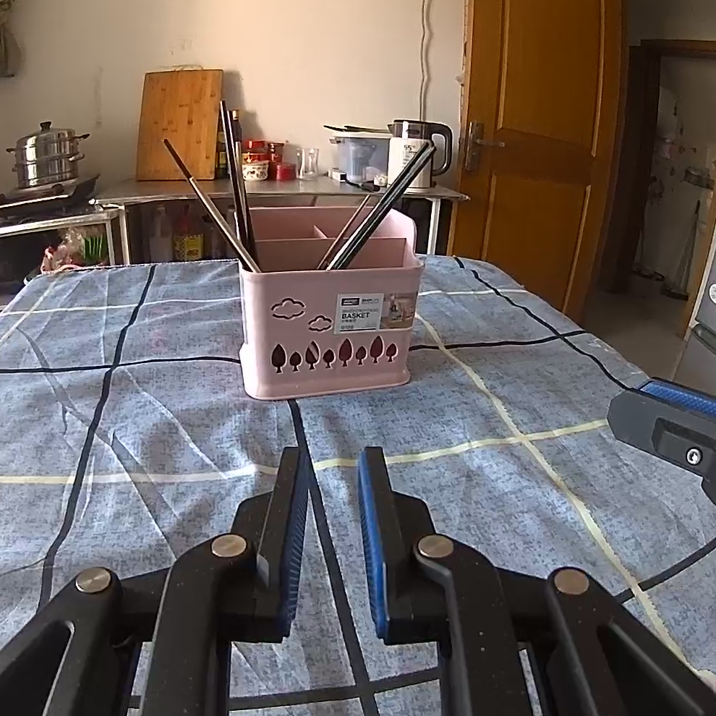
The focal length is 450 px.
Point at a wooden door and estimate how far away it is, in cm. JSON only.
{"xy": [538, 129], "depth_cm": 143.0}
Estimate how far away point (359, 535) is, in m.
0.245
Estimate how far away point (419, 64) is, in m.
1.564
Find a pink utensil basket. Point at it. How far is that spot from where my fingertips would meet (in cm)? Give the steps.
Where the fingertips would meet: pixel (336, 460), depth ≈ 13.1 cm
Pink utensil basket: pixel (332, 338), depth ≈ 36.2 cm
Forward = object depth - fingertip depth = 36.2 - 13.1 = 23.1 cm
Right of the fingertips ≈ -0.3 cm
Down from the fingertips ≈ -4.0 cm
Straight-line distance = √(forward² + right² + down²) = √(23.1² + (-0.3)² + (-4.0)²) = 23.4 cm
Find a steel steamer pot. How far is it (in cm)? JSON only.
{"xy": [46, 165], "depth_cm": 114.8}
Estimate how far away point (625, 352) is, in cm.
206.3
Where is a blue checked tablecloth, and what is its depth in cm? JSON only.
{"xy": [90, 418], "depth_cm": 31.7}
